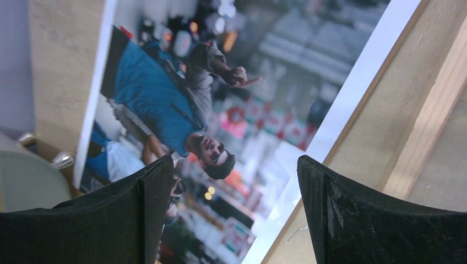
### By how much should the gripper move forward to bring its tips level with the wooden strip at pixel column 451, row 79? Reply in plain English.
That'd be 5.0 cm.

### Work out how far left or right the wooden strip at pixel column 451, row 79 is from the claw. Reply in plain English.
14.8 cm right, more or less.

